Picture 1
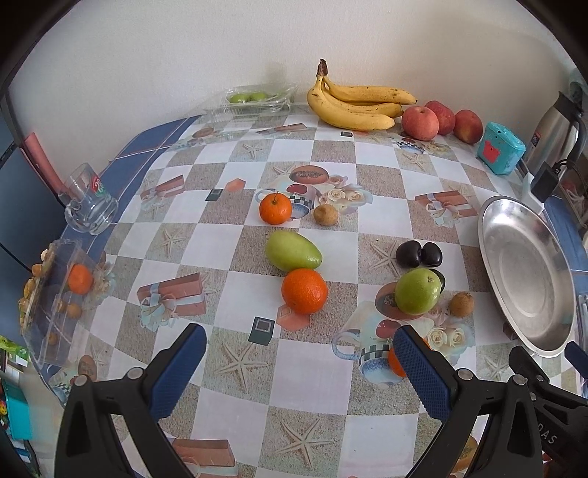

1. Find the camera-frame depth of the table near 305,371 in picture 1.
About 175 mm
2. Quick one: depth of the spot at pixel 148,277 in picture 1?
About 235 mm
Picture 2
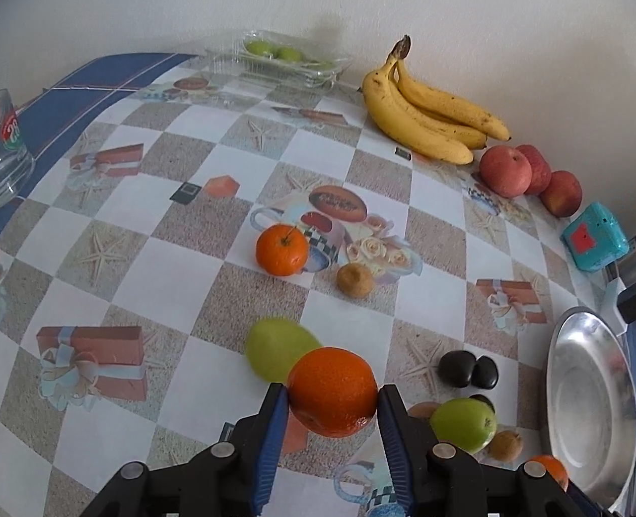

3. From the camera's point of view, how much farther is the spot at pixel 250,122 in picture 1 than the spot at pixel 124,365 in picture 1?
About 227 mm
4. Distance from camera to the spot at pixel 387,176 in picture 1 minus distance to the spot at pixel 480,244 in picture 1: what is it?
About 97 mm
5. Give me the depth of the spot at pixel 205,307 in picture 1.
About 212 mm
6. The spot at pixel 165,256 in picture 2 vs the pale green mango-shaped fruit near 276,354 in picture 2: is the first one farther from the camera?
Yes
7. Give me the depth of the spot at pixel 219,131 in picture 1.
About 398 mm
